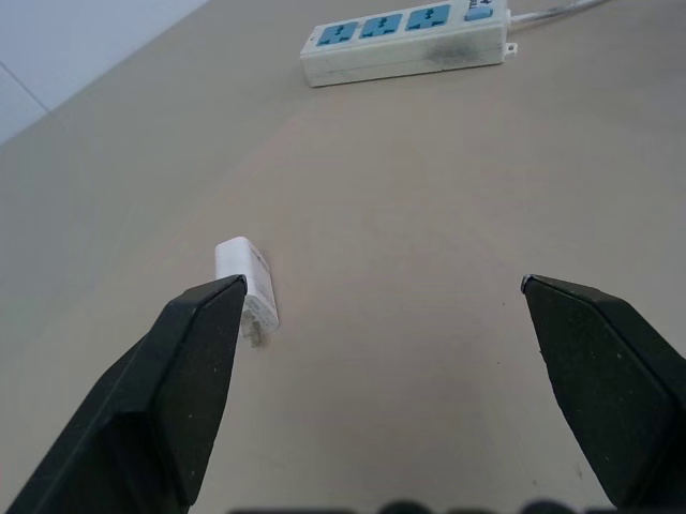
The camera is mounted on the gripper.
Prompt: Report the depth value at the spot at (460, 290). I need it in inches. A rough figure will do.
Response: Approx. 9 inches

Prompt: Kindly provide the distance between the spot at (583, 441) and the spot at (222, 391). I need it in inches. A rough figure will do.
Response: Approx. 3 inches

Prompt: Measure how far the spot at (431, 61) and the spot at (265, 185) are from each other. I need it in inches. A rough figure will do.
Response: Approx. 6 inches

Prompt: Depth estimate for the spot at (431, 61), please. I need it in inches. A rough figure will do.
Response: Approx. 13 inches

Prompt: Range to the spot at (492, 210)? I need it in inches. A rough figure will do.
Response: Approx. 9 inches

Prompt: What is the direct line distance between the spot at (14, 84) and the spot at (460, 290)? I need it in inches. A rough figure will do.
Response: Approx. 25 inches

